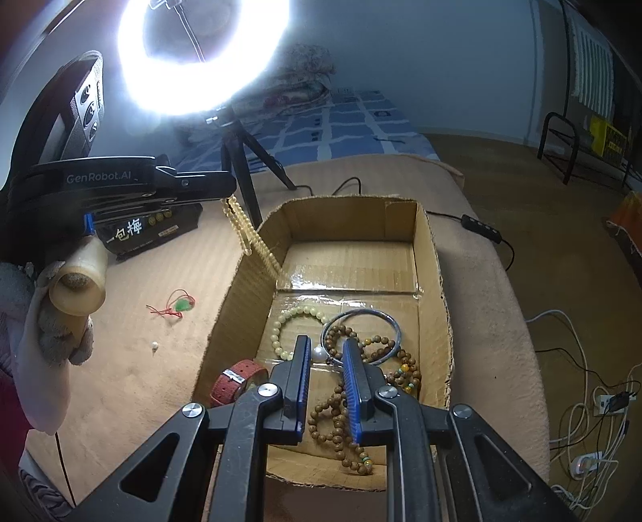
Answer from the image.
What distance separates the floor at x=528, y=221 from the camera? No need to be exact. Spell it out. Seven hundred twenty millimetres
I'm wondering how far the single loose pearl at x=155, y=345 is from the pearl earring at x=320, y=353. No need to be exact. Spell it out. Two hundred twenty-four millimetres
Can you measure the red watch strap at x=234, y=384 to the floor at x=528, y=221? No need to be exact. Spell it out. One thousand one hundred two millimetres
distance from camera to the cardboard box at x=432, y=258? No need to be exact. Spell it out. Two hundred three millimetres
If I'm looking through this camera, how far away is the single loose pearl at x=155, y=345? No need to be exact. Spell it out. Two hundred sixty-two millimetres
How far from the camera would you say the spot at x=125, y=376 is? No need to be exact. Spell it out. Two hundred thirty-nine millimetres
